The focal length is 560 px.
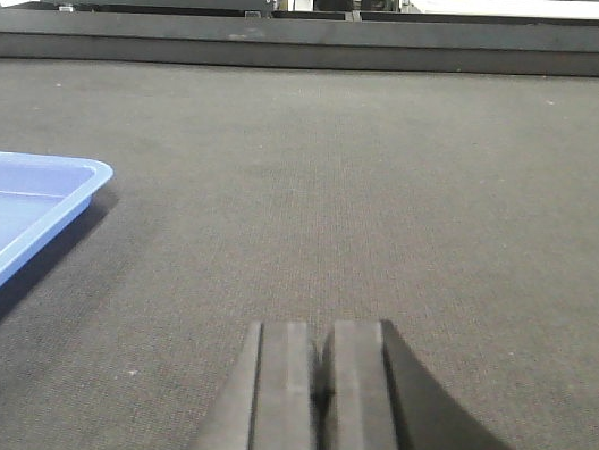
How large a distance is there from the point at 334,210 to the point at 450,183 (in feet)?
0.41

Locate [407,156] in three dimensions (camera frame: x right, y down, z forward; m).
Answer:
(0.118, -0.075, 0.606)

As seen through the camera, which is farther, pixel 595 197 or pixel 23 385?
pixel 595 197

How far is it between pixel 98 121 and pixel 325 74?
1.313 ft

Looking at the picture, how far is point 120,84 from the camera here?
2.799 feet

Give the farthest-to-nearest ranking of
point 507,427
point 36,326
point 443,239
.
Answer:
point 443,239
point 36,326
point 507,427

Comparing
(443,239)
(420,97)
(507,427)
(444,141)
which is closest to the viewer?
(507,427)

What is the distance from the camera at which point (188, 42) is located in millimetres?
974

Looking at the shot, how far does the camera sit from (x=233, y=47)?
97.1cm

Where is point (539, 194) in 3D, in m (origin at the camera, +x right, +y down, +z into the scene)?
(0.222, -0.028, 0.515)

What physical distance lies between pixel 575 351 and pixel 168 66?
0.84 meters

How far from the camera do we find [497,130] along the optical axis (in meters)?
0.68

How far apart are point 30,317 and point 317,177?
292 mm

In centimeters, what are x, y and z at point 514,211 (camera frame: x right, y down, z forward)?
(18.6, -1.1, 48.3)

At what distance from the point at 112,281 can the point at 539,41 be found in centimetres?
84.1

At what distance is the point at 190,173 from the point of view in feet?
1.82

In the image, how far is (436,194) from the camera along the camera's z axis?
1.692 ft

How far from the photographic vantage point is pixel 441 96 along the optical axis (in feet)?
2.67

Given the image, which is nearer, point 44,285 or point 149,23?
point 44,285

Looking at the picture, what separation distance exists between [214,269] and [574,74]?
0.83 metres

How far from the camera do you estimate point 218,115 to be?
72.3cm

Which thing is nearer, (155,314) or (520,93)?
(155,314)

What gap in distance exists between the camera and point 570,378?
11.99 inches
